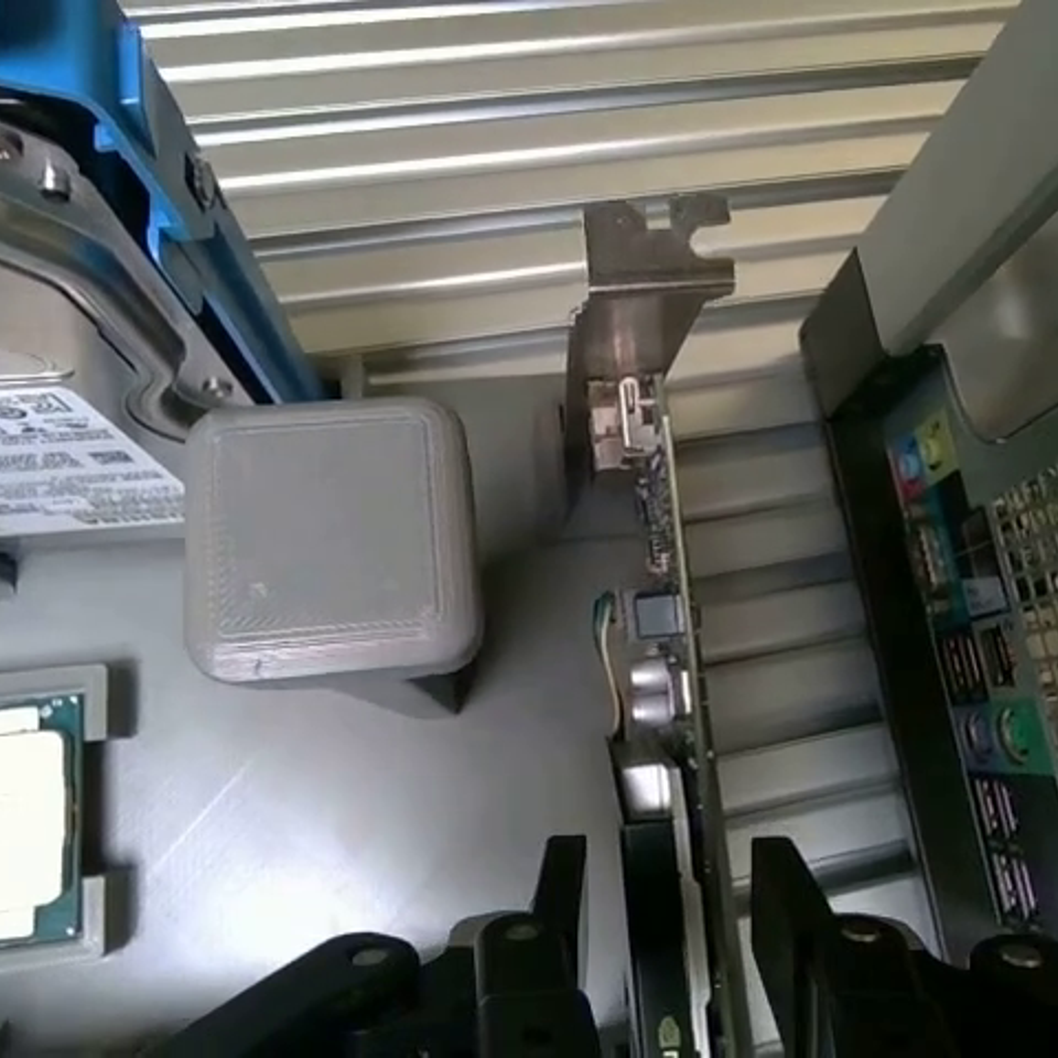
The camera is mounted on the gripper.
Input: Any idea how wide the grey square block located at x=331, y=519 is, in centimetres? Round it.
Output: about 3 centimetres
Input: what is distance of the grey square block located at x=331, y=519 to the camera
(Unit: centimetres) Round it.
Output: about 8 centimetres
